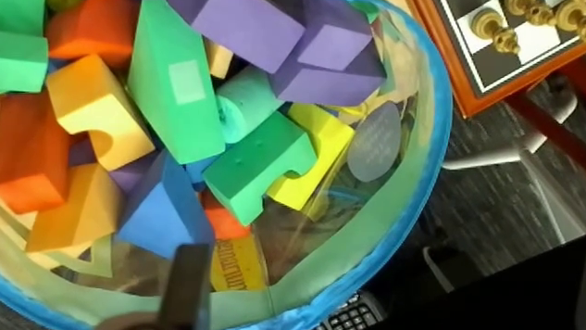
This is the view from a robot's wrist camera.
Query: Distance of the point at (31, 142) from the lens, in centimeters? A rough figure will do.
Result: 44
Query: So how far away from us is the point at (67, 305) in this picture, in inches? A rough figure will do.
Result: 17
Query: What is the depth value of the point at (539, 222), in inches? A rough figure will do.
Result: 80
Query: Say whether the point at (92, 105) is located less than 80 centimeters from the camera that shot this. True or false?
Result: true
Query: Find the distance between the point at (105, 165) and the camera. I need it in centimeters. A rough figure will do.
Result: 47
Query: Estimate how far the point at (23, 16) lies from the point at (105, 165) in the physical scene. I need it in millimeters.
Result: 110
